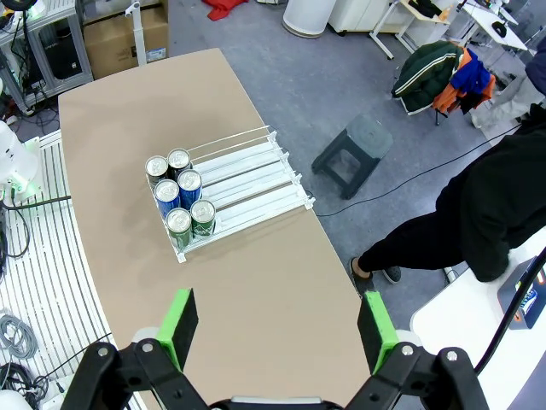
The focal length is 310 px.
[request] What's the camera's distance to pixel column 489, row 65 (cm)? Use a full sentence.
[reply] Pixel column 489, row 65 is at a depth of 329.4 centimeters.
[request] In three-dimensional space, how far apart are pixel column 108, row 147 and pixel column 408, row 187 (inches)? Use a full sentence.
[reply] A straight line from pixel column 108, row 147 to pixel column 408, row 187 would be 77.6 inches long.
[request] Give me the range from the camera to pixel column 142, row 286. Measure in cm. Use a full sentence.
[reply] Pixel column 142, row 286 lies at roughly 66.5 centimeters from the camera.
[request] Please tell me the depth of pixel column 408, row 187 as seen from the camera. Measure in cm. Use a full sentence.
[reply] Pixel column 408, row 187 has a depth from the camera of 209.4 centimeters.
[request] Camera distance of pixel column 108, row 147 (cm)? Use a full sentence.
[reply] Pixel column 108, row 147 is at a depth of 77.3 centimeters.
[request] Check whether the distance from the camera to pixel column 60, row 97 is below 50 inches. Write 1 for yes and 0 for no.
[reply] 1
